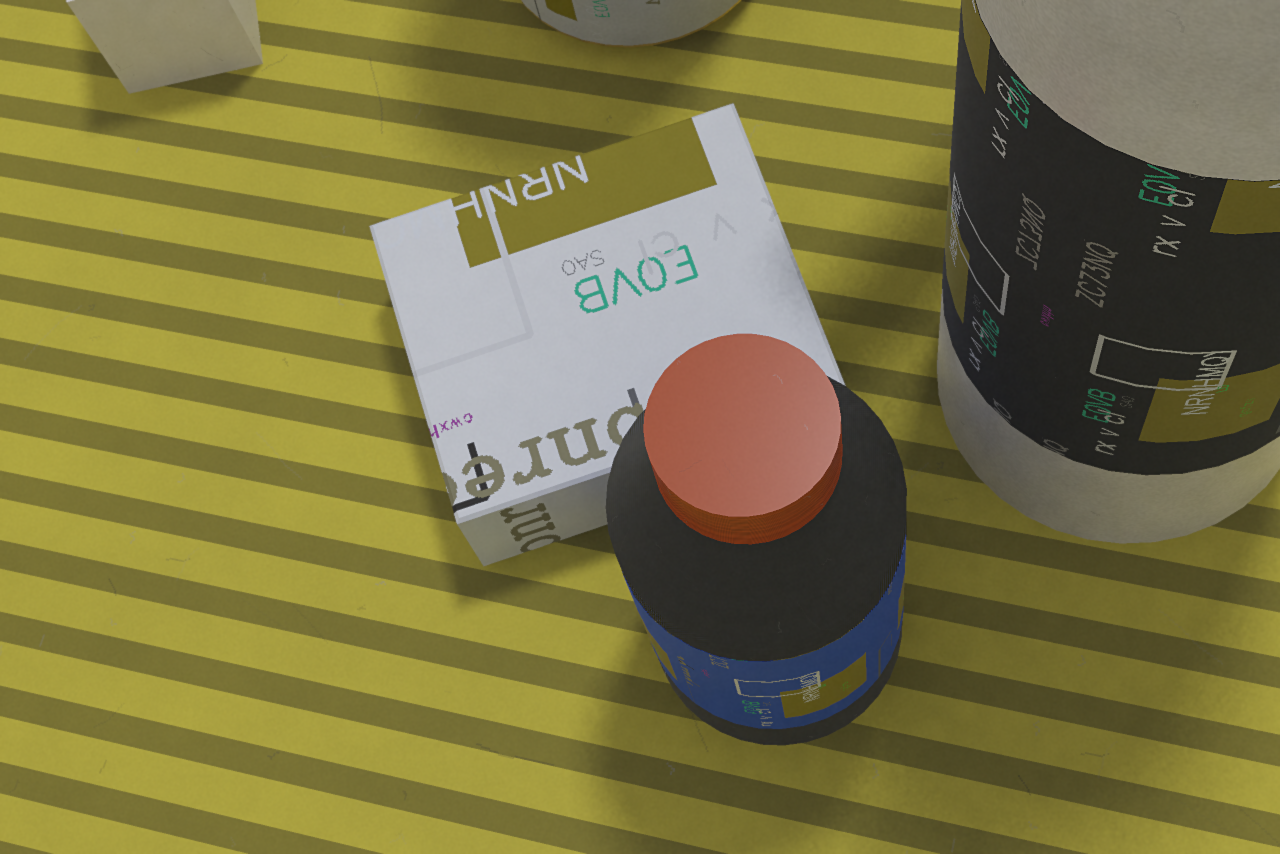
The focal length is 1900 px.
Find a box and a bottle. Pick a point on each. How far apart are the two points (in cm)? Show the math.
Box: at (581, 314), depth ≈ 38.8 cm
Bottle: at (763, 539), depth ≈ 29.3 cm
Gap in the image plane ≈ 5.1 cm
Depth gap = 38.8 − 29.3 = 9.5 cm
Distance = √(gap in the image plane² + depth gap²) = √(5.1² + 9.5²) = 10.8 cm
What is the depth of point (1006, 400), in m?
0.35
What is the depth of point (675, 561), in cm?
30.4
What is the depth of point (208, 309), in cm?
43.1
